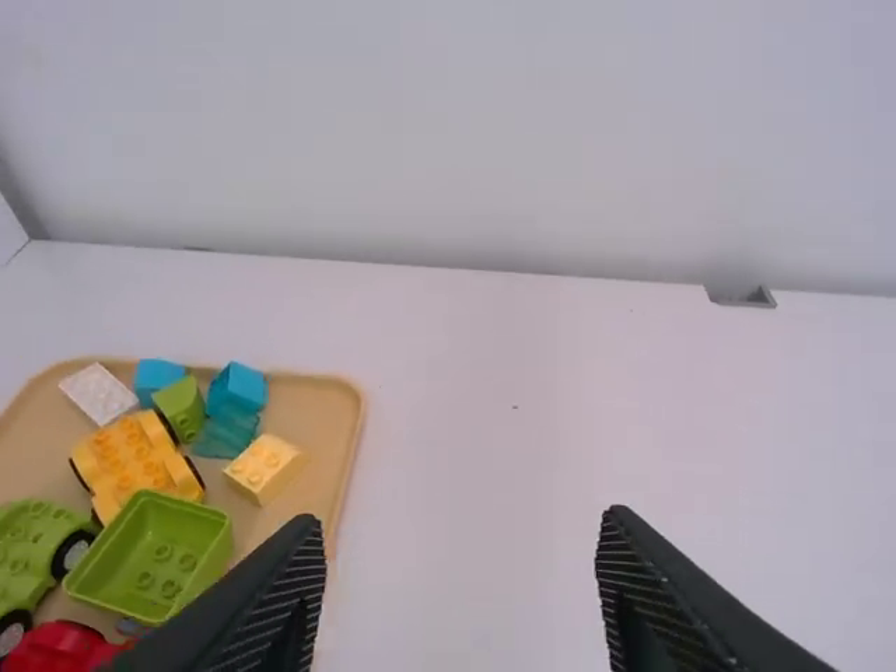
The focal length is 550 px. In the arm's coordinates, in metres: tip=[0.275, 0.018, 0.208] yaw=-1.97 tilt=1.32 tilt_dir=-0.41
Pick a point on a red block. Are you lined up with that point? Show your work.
Red block: at (55, 650)
Going straight down, the gripper lands: below the picture
Error right in the picture ≈ -0.199 m
Error up in the picture ≈ 0.057 m
Picture right, in the arm's axes = (cos(yaw), sin(yaw)) = (cos(-1.97), sin(-1.97)) = (-0.389, -0.921)
Picture up, in the arm's axes = (-sin(yaw), cos(yaw)) = (0.921, -0.389)
Move = error right × picture right + error up × picture up = -0.199 × (-0.389, -0.921) + 0.057 × (0.921, -0.389) = (0.130, 0.161) m
New position = tip + move = (0.275, 0.018) + (0.130, 0.161) = (0.405, 0.179) m
Distance to move = √(0.130² + 0.161²) = 0.207 m
Lined up (within 0.02 m)? 0.207 ≥ 0.02, so no
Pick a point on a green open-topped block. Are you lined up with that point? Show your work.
Green open-topped block: at (151, 555)
Going straight down, the gripper lands: below the picture
Error right in the picture ≈ -0.174 m
Error up in the picture ≈ 0.109 m
Picture right, in the arm's axes = (cos(yaw), sin(yaw)) = (cos(-1.97), sin(-1.97)) = (-0.389, -0.921)
Picture up, in the arm's axes = (-sin(yaw), cos(yaw)) = (0.921, -0.389)
Move = error right × picture right + error up × picture up = -0.174 × (-0.389, -0.921) + 0.109 × (0.921, -0.389) = (0.168, 0.118) m
New position = tip + move = (0.275, 0.018) + (0.168, 0.118) = (0.443, 0.136) m
Distance to move = √(0.168² + 0.118²) = 0.205 m
Lined up (within 0.02 m)? 0.205 ≥ 0.02, so no
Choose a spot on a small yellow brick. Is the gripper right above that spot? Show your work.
Small yellow brick: at (261, 466)
Going straight down, the gripper lands: below the picture
Error right in the picture ≈ -0.128 m
Error up in the picture ≈ 0.173 m
Picture right, in the arm's axes = (cos(yaw), sin(yaw)) = (cos(-1.97), sin(-1.97)) = (-0.389, -0.921)
Picture up, in the arm's axes = (-sin(yaw), cos(yaw)) = (0.921, -0.389)
Move = error right × picture right + error up × picture up = -0.128 × (-0.389, -0.921) + 0.173 × (0.921, -0.389) = (0.209, 0.051) m
New position = tip + move = (0.275, 0.018) + (0.209, 0.051) = (0.484, 0.069) m
Distance to move = √(0.209² + 0.051²) = 0.215 m
Lined up (within 0.02 m)? 0.215 ≥ 0.02, so no
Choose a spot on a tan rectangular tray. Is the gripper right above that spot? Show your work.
Tan rectangular tray: at (321, 422)
Going straight down, the gripper lands: below the picture
Error right in the picture ≈ -0.101 m
Error up in the picture ≈ 0.227 m
Picture right, in the arm's axes = (cos(yaw), sin(yaw)) = (cos(-1.97), sin(-1.97)) = (-0.389, -0.921)
Picture up, in the arm's axes = (-sin(yaw), cos(yaw)) = (0.921, -0.389)
Move = error right × picture right + error up × picture up = -0.101 × (-0.389, -0.921) + 0.227 × (0.921, -0.389) = (0.248, 0.005) m
New position = tip + move = (0.275, 0.018) + (0.248, 0.005) = (0.523, 0.023) m
Distance to move = √(0.248² + 0.005²) = 0.248 m
Lined up (within 0.02 m)? 0.248 ≥ 0.02, so no
